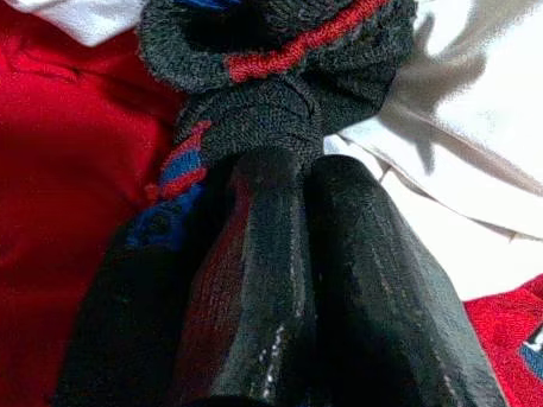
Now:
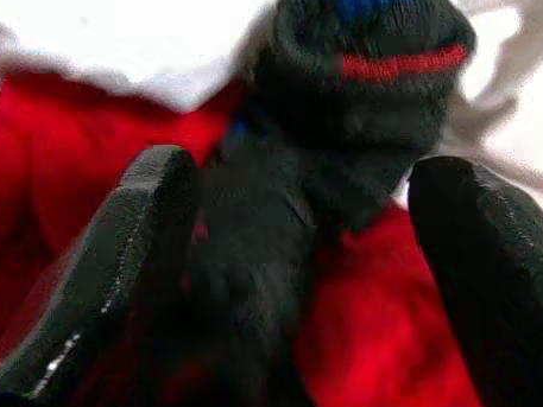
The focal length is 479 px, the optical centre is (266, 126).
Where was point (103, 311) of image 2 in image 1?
on the gripper
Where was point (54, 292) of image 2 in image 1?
on the gripper
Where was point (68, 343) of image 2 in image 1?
on the gripper
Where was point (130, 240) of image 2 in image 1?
on the gripper
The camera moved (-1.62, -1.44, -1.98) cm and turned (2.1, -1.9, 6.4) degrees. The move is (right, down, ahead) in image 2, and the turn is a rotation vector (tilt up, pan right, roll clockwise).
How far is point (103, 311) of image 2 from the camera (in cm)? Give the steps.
Same point in image 1: it moves with the camera, so can't triangulate
Depth ≈ 5.7 cm
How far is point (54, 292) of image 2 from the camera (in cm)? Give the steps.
Same point in image 1: it moves with the camera, so can't triangulate
Depth ≈ 5.9 cm
